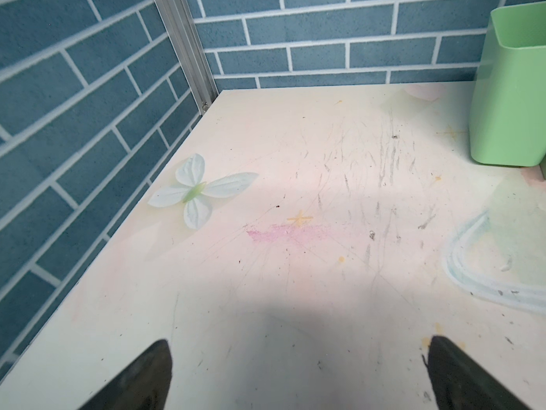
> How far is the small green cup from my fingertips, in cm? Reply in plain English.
23.0cm away.
